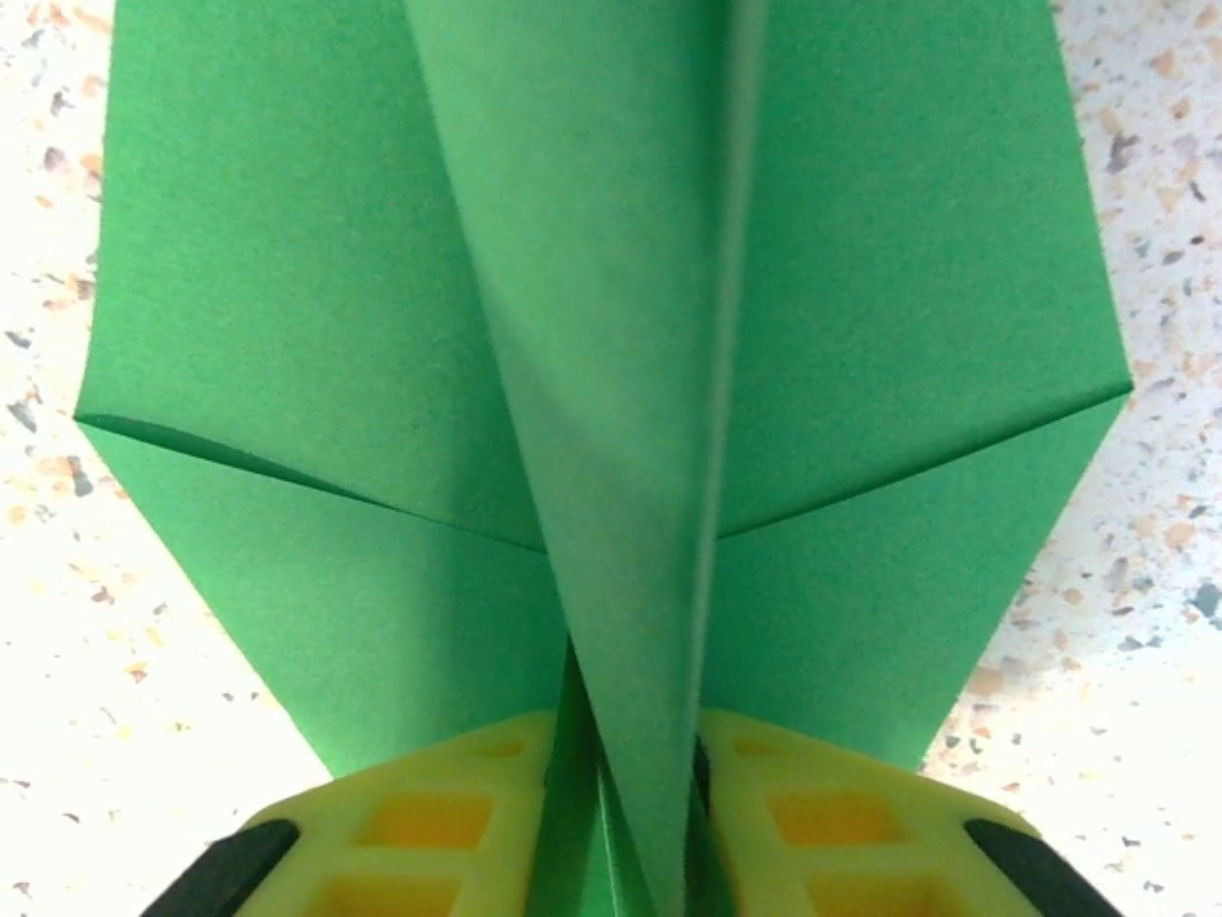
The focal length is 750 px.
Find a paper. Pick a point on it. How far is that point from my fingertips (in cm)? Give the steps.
Where the fingertips would meet: at (624, 743), depth ≈ 9.3 cm
Paper: at (392, 363), depth ≈ 7.9 cm
Forward = object depth − fingertip depth = 7.9 − 9.3 = -1.4 cm
Right of the fingertips ≈ -2.5 cm
Down from the fingertips ≈ -4.5 cm
Distance = √(forward² + right² + down²) = √((-1.4)² + (-2.5)² + (-4.5)²) = 5.3 cm
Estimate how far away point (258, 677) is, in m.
0.091
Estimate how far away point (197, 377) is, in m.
0.079
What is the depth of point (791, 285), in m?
0.077
